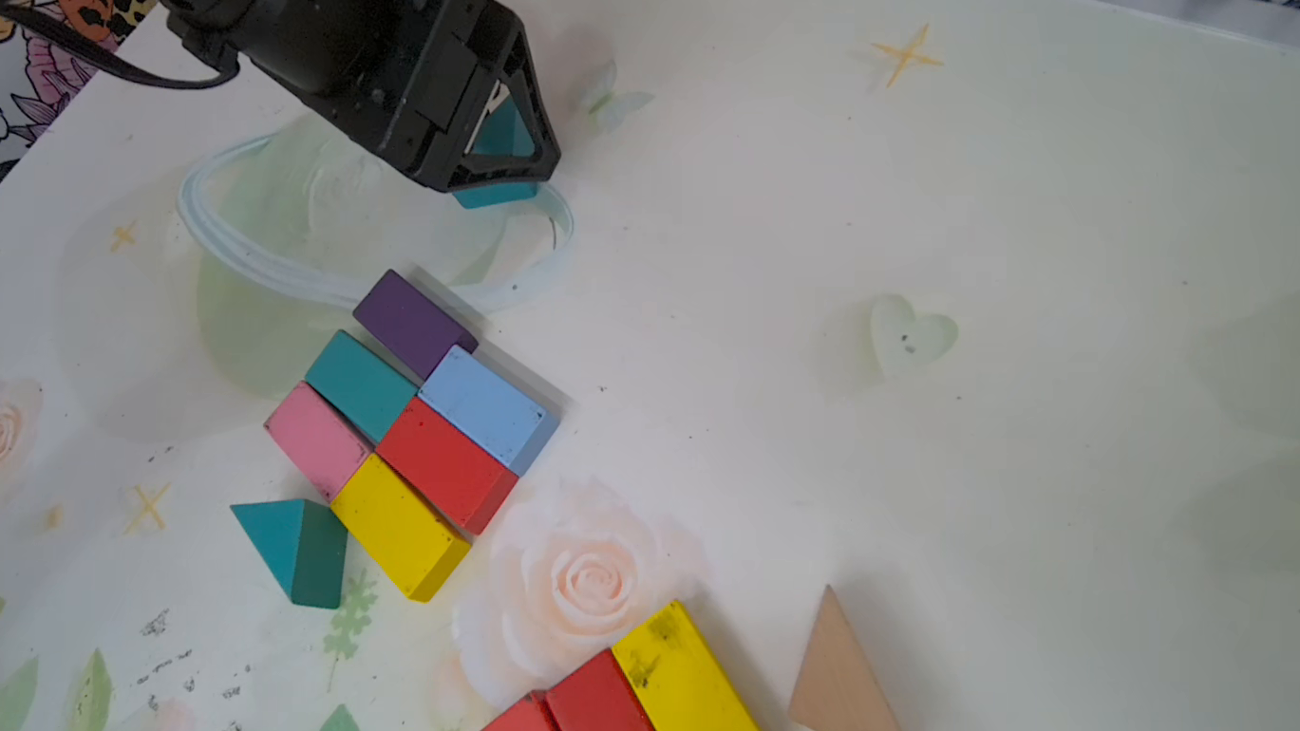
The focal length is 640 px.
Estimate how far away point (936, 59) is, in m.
0.293
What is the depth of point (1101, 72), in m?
0.270
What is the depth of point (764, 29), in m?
0.323
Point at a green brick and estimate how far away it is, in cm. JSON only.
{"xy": [353, 379], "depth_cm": 29.9}
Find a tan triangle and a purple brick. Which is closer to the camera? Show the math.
Tan triangle: at (841, 706), depth ≈ 19.6 cm
Purple brick: at (405, 319), depth ≈ 30.3 cm
Depths: 19.6 < 30.3
Closer to the camera: tan triangle
